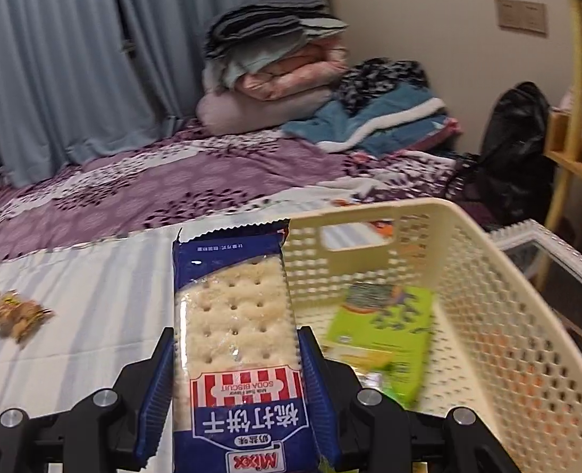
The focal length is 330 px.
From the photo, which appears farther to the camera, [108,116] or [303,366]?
[108,116]

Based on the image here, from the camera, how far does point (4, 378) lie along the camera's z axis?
24.5 cm

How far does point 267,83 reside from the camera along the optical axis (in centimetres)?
115.6

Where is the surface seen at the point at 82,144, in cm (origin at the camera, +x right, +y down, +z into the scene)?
(-97.0, -45.4, 128.0)

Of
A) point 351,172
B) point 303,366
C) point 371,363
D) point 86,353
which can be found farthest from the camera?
point 351,172

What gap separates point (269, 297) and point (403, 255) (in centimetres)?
22.5

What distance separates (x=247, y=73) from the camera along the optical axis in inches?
43.86

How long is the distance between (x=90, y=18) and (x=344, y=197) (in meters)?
1.345

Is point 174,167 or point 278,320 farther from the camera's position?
point 174,167

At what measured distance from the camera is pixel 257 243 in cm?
13.6

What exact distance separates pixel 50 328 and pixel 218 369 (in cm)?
37.5

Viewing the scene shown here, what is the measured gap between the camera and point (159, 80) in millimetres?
1254

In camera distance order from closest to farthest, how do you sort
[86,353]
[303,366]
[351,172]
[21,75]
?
[303,366] < [86,353] < [351,172] < [21,75]

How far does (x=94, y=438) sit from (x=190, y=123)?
1553 mm

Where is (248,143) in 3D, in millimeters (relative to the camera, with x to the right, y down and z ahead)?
(-151, -347, 1179)

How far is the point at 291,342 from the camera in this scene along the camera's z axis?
10.7 cm

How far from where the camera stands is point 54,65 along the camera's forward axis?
1.047 metres

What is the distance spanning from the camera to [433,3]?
81.6cm

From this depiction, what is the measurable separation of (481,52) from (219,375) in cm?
106.5

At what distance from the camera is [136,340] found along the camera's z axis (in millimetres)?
306

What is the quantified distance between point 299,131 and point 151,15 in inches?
33.85

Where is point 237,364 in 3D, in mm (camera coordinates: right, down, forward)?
(-16, 41, 98)

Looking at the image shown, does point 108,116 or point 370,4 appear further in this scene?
point 108,116
